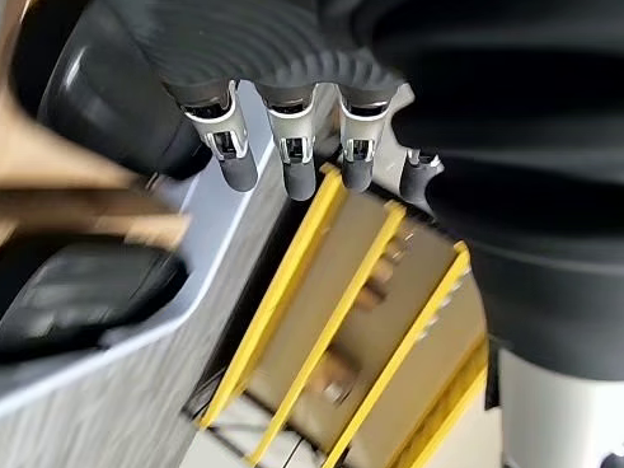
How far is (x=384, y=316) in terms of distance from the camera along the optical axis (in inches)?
61.11

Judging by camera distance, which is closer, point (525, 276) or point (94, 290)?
point (525, 276)

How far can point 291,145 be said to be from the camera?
0.168 meters

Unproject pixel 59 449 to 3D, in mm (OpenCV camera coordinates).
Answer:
(-757, 646, 1159)

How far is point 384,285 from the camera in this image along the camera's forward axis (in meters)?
1.556

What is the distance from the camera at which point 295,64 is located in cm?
9.0

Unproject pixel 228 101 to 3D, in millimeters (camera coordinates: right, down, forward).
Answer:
(-26, -41, 131)

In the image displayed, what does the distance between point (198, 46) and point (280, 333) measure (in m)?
1.715

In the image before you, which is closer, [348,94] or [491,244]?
[491,244]

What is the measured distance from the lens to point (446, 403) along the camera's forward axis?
134.5cm

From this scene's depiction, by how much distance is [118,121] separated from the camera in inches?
14.67

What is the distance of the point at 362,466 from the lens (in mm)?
1529

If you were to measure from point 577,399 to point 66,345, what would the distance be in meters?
0.446

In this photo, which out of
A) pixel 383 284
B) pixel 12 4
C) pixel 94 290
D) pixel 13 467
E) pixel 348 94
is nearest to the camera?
pixel 348 94

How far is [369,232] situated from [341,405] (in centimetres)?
69.8

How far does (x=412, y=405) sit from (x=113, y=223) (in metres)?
1.384

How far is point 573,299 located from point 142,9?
0.295 feet

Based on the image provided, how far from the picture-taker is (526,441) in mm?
70

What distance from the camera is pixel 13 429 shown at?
960 millimetres

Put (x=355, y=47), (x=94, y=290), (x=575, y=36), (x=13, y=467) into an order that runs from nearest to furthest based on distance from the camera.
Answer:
(x=575, y=36)
(x=355, y=47)
(x=94, y=290)
(x=13, y=467)

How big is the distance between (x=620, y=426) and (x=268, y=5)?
9.2 centimetres

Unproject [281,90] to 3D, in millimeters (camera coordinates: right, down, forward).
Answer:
(-9, -42, 124)
